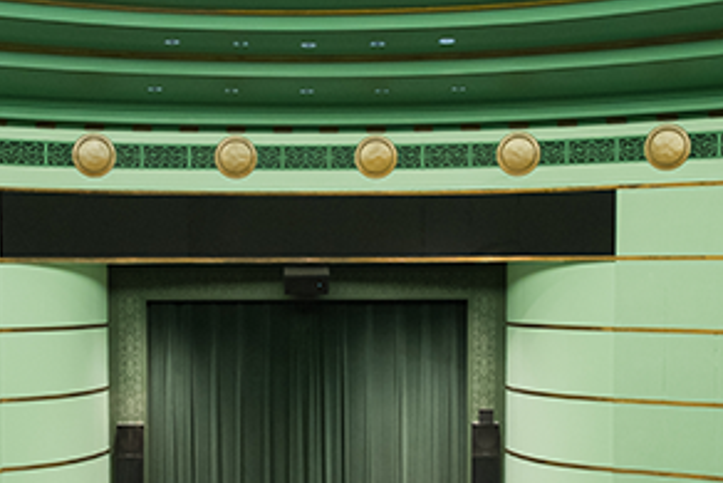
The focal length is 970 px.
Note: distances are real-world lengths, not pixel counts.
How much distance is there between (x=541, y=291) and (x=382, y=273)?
174cm

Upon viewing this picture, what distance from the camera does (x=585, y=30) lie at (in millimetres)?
8514

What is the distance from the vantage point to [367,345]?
441 inches

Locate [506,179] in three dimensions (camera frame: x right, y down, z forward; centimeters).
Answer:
(148, -62, 1019)

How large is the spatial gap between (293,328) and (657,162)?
14.1 ft

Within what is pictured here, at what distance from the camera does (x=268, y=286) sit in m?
10.7

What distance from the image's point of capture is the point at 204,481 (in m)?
10.9

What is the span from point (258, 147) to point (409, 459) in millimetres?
3956

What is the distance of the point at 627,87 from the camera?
969 cm

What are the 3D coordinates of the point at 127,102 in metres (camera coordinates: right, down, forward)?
(-2.42, -1.42, 10.01)

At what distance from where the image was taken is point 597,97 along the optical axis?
10.00m

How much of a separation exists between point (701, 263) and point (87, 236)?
608 cm

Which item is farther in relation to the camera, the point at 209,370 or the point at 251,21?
the point at 209,370

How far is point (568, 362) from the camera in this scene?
10.1 metres

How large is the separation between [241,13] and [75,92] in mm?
2143

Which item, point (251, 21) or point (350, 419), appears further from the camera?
point (350, 419)

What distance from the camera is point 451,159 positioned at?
33.7 feet

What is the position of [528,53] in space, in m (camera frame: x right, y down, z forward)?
(1.50, -1.68, 9.13)

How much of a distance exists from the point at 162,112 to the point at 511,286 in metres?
4.17

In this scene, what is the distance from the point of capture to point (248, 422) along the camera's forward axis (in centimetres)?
1110

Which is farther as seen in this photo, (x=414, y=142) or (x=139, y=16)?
(x=414, y=142)
